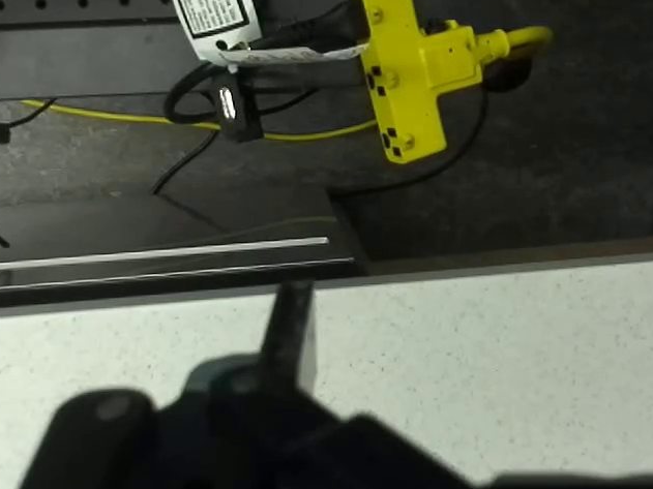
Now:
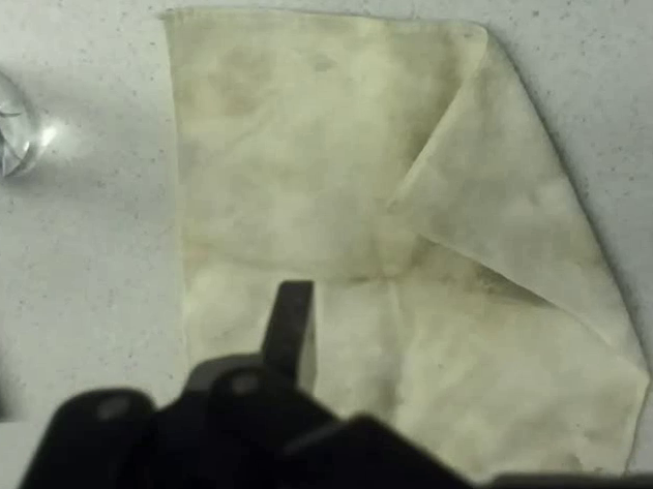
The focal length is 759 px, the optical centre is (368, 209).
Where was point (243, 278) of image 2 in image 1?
out of view
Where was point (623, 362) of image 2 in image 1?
out of view
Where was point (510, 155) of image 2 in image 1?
out of view
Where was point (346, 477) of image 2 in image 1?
on the gripper
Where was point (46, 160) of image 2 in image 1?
out of view
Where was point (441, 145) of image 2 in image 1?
out of view
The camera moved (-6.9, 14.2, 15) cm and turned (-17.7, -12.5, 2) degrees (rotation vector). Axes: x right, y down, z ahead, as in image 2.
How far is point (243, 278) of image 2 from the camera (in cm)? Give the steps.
In image 1: out of view, so can't triangulate
Depth ~ 45.9 cm
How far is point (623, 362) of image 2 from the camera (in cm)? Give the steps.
In image 1: out of view, so can't triangulate
Depth ~ 45.4 cm
